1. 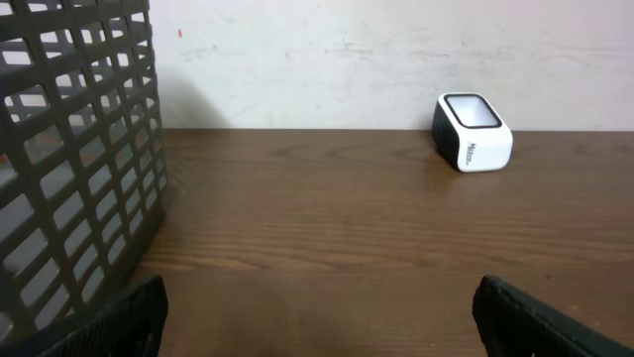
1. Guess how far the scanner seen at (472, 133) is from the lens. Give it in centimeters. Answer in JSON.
{"value_cm": 46.1}
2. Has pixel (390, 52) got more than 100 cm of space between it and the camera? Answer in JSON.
{"value": false}
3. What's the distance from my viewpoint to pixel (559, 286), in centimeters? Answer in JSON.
{"value_cm": 30.7}
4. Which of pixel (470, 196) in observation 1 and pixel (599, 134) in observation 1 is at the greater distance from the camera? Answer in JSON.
{"value": "pixel (599, 134) in observation 1"}
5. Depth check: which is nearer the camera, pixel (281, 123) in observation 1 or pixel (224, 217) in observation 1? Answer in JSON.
{"value": "pixel (224, 217) in observation 1"}
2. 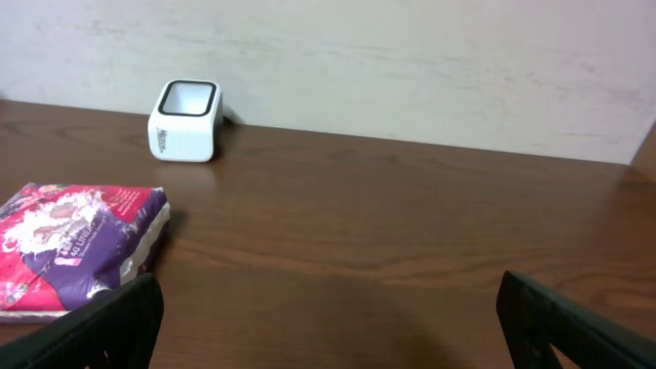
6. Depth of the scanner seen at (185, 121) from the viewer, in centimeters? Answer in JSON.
{"value_cm": 44.8}
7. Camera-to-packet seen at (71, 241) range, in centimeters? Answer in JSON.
{"value_cm": 24.4}
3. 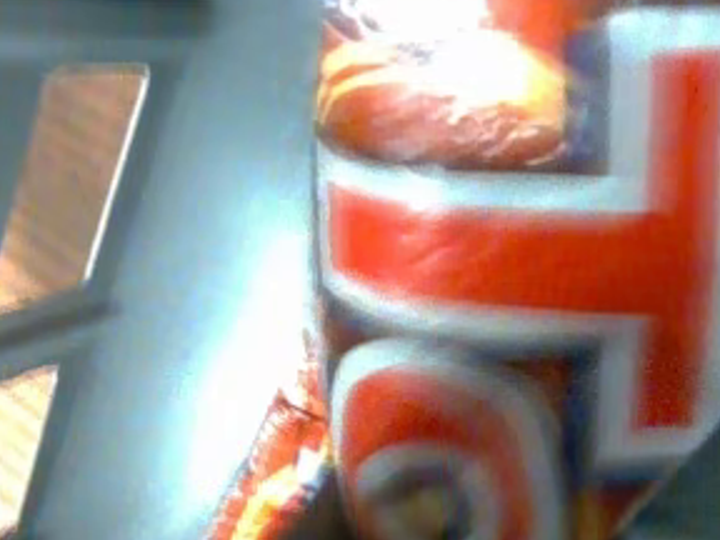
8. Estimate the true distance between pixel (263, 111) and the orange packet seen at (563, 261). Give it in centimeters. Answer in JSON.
{"value_cm": 4.7}
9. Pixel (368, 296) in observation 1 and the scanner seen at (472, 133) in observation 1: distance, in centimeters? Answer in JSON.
{"value_cm": 29.7}
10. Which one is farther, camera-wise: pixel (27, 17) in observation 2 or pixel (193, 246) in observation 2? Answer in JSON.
{"value": "pixel (27, 17) in observation 2"}
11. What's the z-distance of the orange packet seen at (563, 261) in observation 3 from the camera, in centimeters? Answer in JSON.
{"value_cm": 5.1}
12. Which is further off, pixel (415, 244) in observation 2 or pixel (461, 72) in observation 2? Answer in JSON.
{"value": "pixel (461, 72) in observation 2"}
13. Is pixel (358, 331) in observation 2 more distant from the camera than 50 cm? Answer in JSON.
{"value": false}
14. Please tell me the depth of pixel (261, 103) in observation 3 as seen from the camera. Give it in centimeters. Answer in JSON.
{"value_cm": 8.8}
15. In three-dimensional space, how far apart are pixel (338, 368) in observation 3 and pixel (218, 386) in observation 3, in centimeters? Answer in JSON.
{"value_cm": 4.1}
